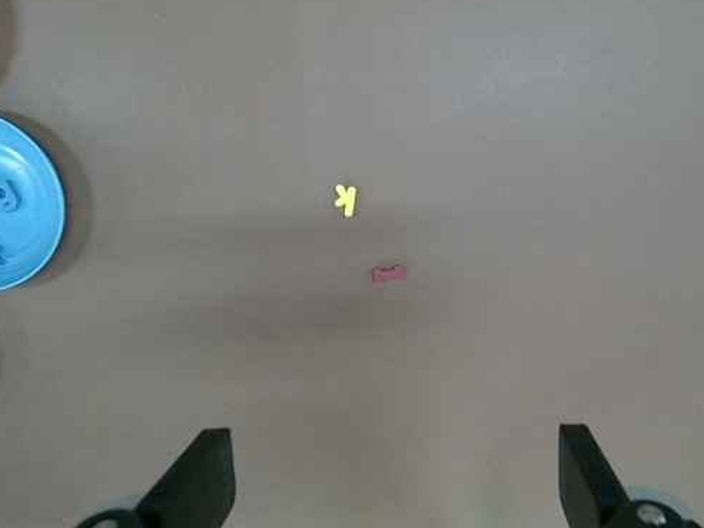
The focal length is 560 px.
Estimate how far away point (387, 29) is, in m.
0.587
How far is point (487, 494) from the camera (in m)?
0.692
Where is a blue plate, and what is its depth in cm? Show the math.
Pixel: (17, 192)
Edge pixels: (18, 129), (18, 284)
Apparent size = 284 - 129 = 155 px
Actual size ≈ 16.7 cm
Depth = focal length * actual size / apparent size = 560 * 16.7 / 155 = 60.3 cm
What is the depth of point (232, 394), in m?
0.660
